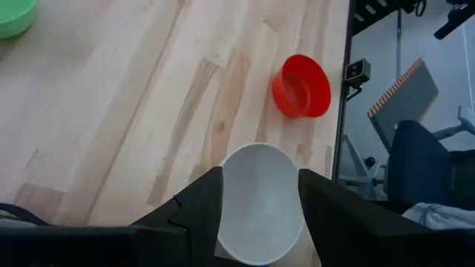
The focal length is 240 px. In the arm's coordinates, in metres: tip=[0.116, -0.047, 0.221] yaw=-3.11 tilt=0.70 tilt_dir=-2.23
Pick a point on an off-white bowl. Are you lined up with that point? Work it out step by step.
Off-white bowl: at (260, 208)
Spot straight below the gripper: (162, 179)
Error right in the image ~ 0.160 m
Error up in the image ~ -0.047 m
Image right, in the arm's axes = (cos(yaw), sin(yaw)) = (cos(-3.11), sin(-3.11)) = (-1.000, -0.032)
Image up, in the arm's axes = (-sin(yaw), cos(yaw)) = (0.032, -1.000)
Move = error right * image right + error up * image up = 0.160 * (-1.000, -0.032) + (-0.047) * (0.032, -1.000) = (-0.162, 0.042) m
Target = tip + move = (0.116, -0.047) + (-0.162, 0.042) = (-0.046, -0.005) m
Distance to move = sqrt((-0.162)**2 + 0.042**2) = 0.167 m
Lined up (within 0.02 m)? 0.167 >= 0.02, so no
